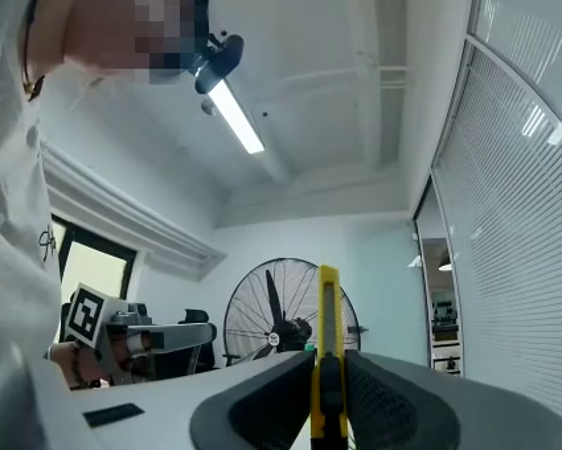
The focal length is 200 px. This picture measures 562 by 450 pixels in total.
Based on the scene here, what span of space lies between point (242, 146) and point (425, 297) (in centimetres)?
312.0

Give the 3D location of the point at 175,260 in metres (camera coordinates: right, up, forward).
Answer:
(-1.555, -0.470, 2.847)

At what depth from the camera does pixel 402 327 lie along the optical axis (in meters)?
1.688

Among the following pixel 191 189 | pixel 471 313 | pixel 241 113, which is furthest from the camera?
pixel 191 189

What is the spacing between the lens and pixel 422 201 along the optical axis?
1.828 meters

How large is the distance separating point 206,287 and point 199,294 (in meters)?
0.179

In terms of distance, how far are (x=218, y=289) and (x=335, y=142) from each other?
8.908 feet

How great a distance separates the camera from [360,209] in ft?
8.561

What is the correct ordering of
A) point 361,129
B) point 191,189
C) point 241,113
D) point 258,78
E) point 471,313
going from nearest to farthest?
1. point 471,313
2. point 241,113
3. point 258,78
4. point 361,129
5. point 191,189

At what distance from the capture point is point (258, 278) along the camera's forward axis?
106.6cm

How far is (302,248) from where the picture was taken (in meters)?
2.615

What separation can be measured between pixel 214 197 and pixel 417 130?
3207 millimetres

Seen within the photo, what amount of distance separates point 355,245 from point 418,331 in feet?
4.150

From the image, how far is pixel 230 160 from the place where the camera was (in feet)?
10.411

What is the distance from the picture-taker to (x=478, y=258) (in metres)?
0.756

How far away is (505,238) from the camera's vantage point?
1.738ft

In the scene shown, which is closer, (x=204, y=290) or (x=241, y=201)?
(x=204, y=290)

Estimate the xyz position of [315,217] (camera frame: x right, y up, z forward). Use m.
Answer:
(0.473, 0.106, 2.770)

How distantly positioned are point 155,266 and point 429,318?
3.416 m

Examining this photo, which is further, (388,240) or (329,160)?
(329,160)

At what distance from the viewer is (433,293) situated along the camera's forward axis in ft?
5.694

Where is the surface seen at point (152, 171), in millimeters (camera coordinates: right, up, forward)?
(-1716, 729, 2565)

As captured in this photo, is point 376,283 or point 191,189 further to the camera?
point 191,189
